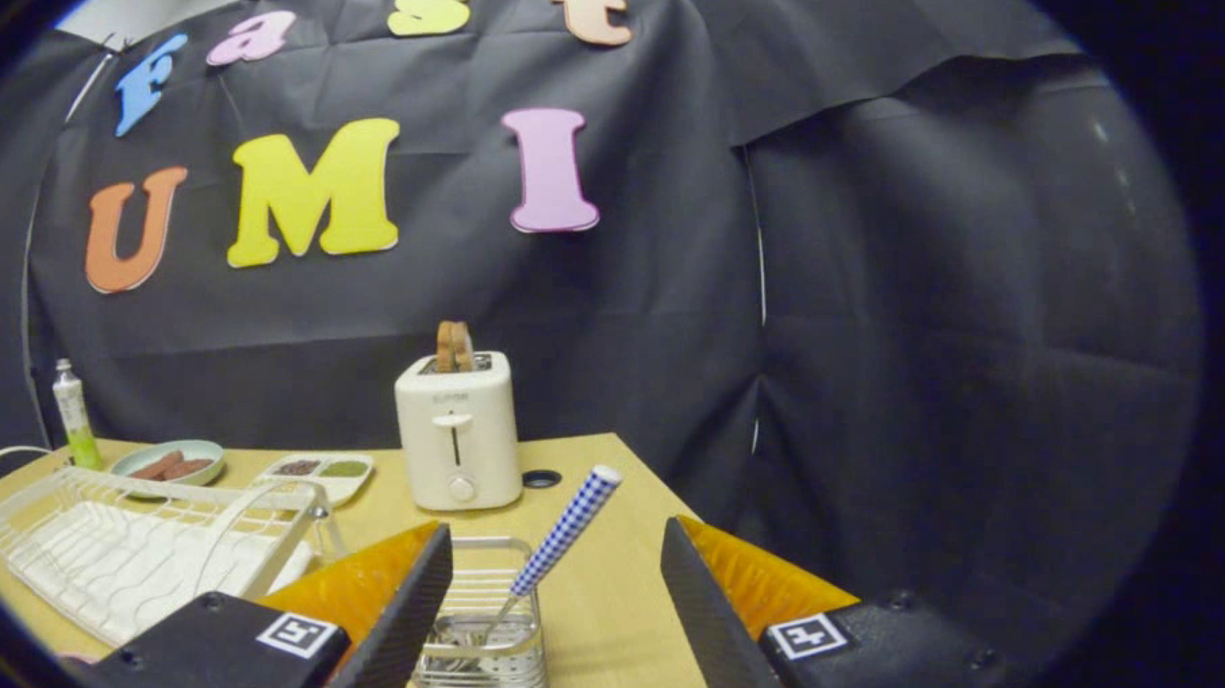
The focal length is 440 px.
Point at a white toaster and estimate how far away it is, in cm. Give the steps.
Position in the image: (460, 435)
Edge pixels: (399, 437), (515, 423)
Size in pixels = sqrt((515 - 399)^2 + (437 - 423)^2) = 117 px
Real size: about 12.0 cm
Depth = focal length * real size / size in pixels = 440 * 12.0 / 117 = 45.1 cm
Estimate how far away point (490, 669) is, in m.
0.16
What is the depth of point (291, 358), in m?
0.66
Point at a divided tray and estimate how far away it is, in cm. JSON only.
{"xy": [317, 472], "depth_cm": 51.6}
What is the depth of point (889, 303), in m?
0.51
